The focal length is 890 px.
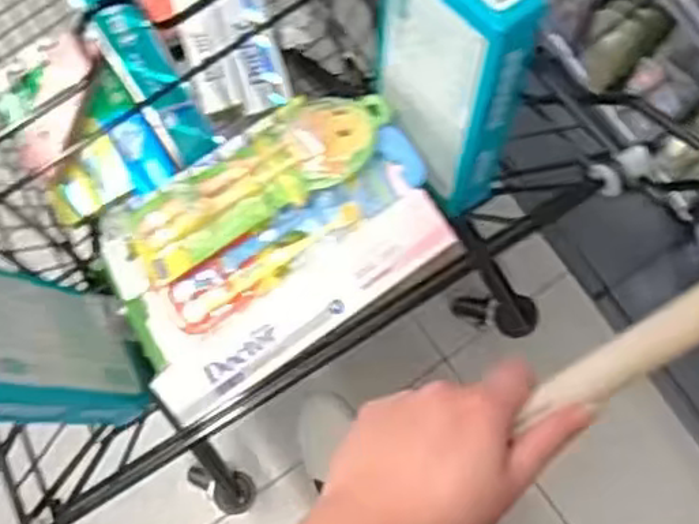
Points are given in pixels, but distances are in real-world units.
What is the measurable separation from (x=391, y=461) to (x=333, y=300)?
18.2 centimetres

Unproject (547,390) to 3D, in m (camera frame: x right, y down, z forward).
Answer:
(0.109, 0.072, 0.494)

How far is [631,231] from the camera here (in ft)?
4.389

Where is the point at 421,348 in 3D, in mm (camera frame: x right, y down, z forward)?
(108, 133, 1348)

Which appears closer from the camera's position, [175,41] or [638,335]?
[638,335]

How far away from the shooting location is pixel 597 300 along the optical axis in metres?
1.233

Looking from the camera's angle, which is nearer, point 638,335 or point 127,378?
point 638,335

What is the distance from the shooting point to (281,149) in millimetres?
689

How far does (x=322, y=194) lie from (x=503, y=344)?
0.733 meters

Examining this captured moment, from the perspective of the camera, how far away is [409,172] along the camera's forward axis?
685mm

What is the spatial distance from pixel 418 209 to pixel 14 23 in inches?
25.80

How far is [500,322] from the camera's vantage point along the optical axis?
1.234 meters

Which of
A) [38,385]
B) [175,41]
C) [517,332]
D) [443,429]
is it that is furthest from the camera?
[517,332]

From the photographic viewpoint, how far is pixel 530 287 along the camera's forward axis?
133.6 centimetres

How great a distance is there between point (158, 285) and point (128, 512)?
2.437ft

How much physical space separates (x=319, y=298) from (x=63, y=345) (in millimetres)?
214

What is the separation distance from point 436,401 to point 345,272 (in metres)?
0.172

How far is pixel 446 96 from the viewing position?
2.175ft

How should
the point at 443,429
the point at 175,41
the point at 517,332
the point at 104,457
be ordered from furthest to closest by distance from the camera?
the point at 517,332 > the point at 175,41 > the point at 104,457 > the point at 443,429

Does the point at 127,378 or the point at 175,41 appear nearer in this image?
the point at 127,378

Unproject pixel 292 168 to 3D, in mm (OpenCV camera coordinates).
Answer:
(-44, -70, 680)

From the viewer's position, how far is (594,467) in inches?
50.60

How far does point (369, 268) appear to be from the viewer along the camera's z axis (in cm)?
61.6
